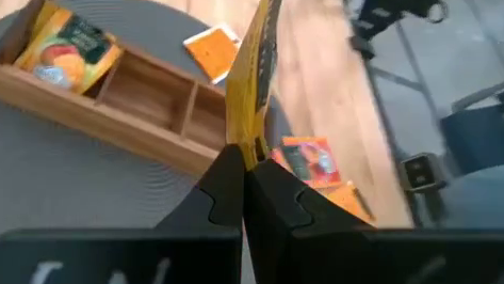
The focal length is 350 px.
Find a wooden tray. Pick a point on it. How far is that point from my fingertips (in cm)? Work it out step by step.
Where the fingertips would meet: pixel (242, 162), depth: about 11.0 cm
Wooden tray: pixel (155, 111), depth: about 34.9 cm
Ahead = object depth - fingertip depth = 34.9 - 11.0 = 23.9 cm
Right of the fingertips: about -6.6 cm
Down from the fingertips: about -1.0 cm
Total distance = sqrt(ahead^2 + right^2 + down^2) = sqrt(23.9^2 + (-6.6)^2 + (-1.0)^2) = 24.8 cm
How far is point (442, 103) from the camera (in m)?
2.434
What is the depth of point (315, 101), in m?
0.491
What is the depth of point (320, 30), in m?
0.586
